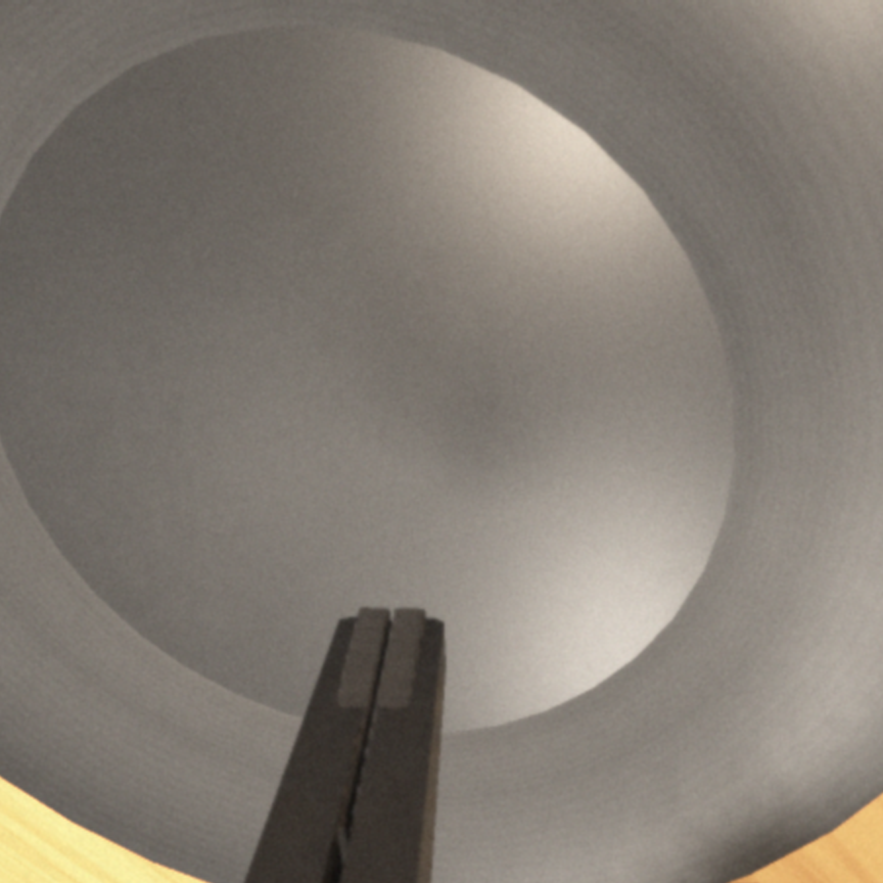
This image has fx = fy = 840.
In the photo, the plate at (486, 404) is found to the right of the gripper.
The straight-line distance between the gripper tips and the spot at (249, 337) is 5.9 centimetres.
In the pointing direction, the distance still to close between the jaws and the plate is 3.4 centimetres.
